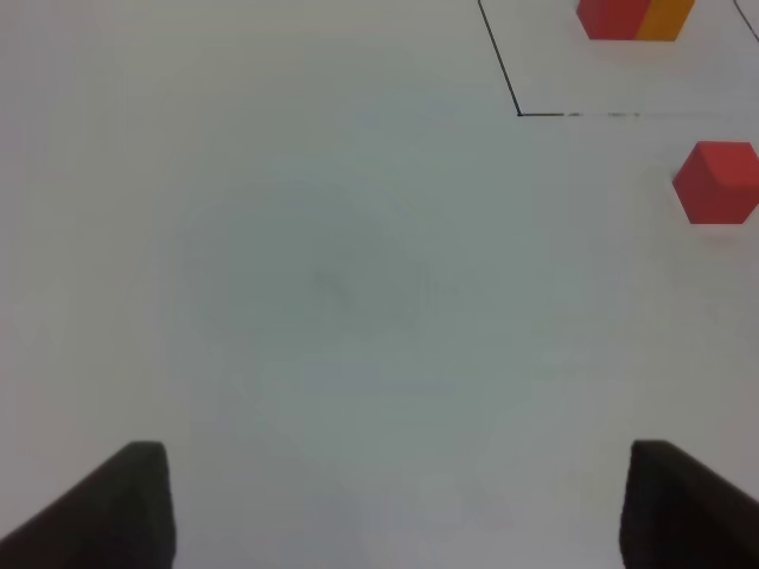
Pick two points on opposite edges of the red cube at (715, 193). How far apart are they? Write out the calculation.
Actual size ≈ 5.4 cm
Edge pixels: (715, 141), (715, 223)
Size in pixels = 223 − 141 = 82 px
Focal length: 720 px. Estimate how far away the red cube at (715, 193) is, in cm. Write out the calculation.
Depth = focal length × actual size / size in pixels = 720 × 5.4 / 82 = 47.4 cm
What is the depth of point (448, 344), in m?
0.418
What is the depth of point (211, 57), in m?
0.558
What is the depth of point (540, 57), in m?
0.593
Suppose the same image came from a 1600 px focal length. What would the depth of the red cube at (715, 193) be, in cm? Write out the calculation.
Depth = focal length × actual size / size in pixels = 1600 × 5.4 / 82 = 105.4 cm
